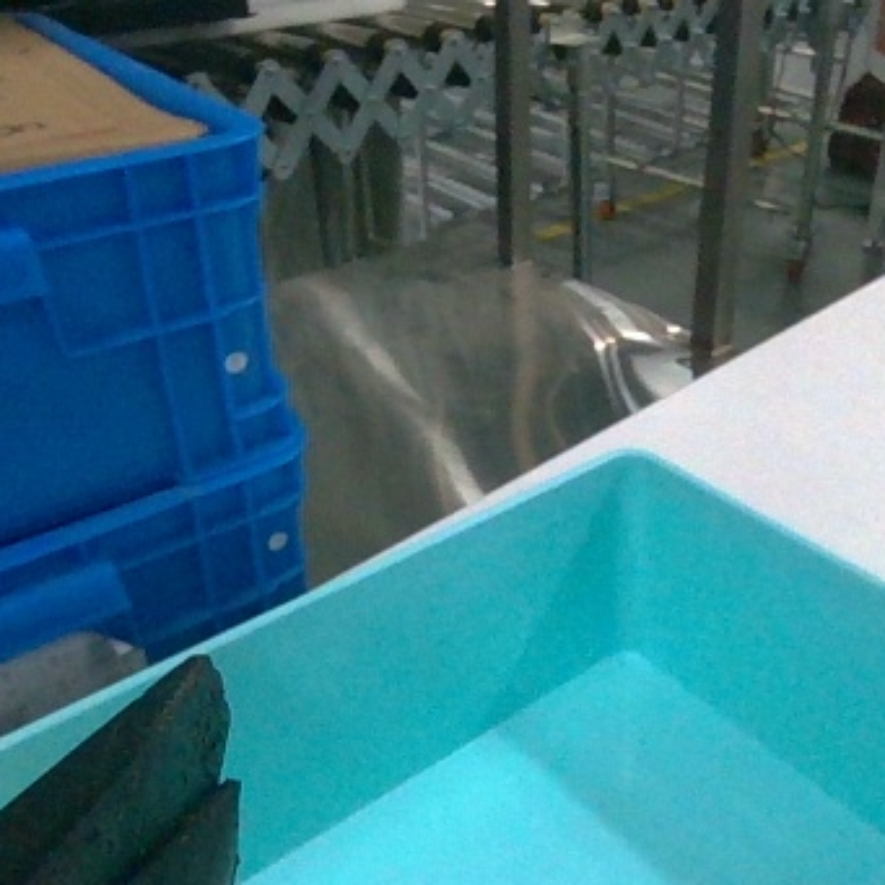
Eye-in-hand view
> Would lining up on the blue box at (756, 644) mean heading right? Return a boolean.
True
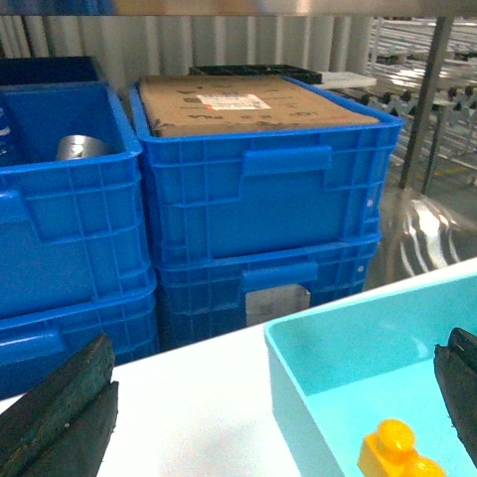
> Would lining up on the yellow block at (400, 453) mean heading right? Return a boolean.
True
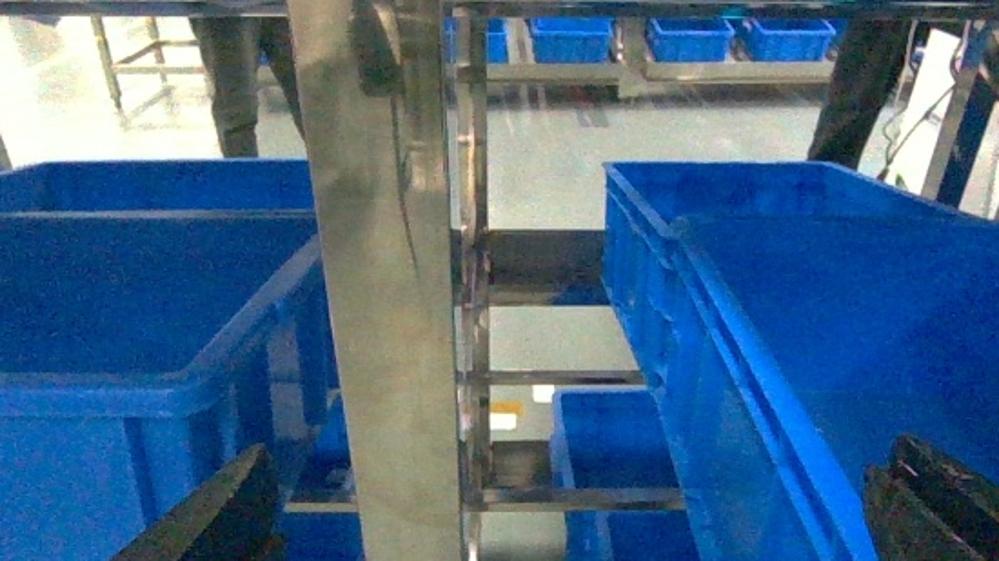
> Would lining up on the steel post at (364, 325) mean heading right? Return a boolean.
False
